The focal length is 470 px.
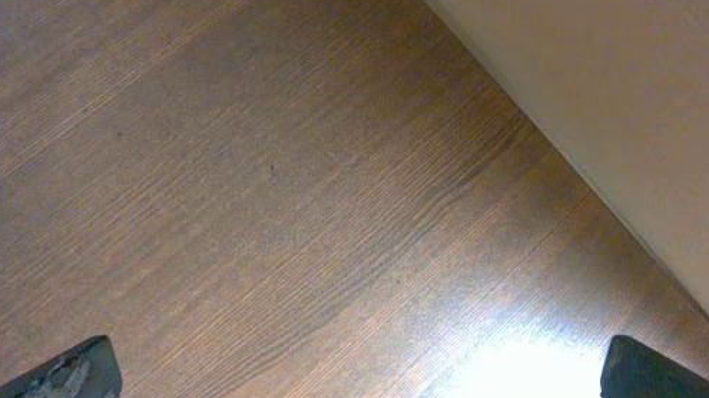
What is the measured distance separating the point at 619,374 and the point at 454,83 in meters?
0.398

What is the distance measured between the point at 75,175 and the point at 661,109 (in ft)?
1.547

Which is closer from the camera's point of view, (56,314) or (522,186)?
(56,314)

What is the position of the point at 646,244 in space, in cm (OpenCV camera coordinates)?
(28.6, 4.4, 44.6)

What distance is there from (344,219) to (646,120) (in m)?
0.257

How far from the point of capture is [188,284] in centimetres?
39.9

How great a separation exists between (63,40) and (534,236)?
18.42 inches

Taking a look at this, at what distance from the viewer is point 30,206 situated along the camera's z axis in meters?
0.394

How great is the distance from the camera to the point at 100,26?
421 millimetres

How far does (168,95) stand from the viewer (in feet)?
1.377

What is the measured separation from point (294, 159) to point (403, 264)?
137 millimetres

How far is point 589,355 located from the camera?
430mm

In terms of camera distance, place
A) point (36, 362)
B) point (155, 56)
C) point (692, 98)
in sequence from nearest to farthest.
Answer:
point (692, 98) < point (36, 362) < point (155, 56)

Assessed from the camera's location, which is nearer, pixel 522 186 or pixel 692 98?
pixel 692 98

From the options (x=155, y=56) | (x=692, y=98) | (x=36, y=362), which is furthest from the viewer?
(x=155, y=56)

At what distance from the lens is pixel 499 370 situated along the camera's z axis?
0.418 meters

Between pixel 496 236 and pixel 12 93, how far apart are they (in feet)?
1.476

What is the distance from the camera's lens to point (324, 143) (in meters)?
0.429

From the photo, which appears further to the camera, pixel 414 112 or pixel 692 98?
pixel 414 112

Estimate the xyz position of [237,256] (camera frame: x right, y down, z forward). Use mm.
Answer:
(-101, 50, 407)

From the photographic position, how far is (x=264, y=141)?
0.423 meters

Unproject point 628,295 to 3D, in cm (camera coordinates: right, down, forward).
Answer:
(26.5, 9.4, 44.2)

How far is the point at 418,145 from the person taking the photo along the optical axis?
1.440ft
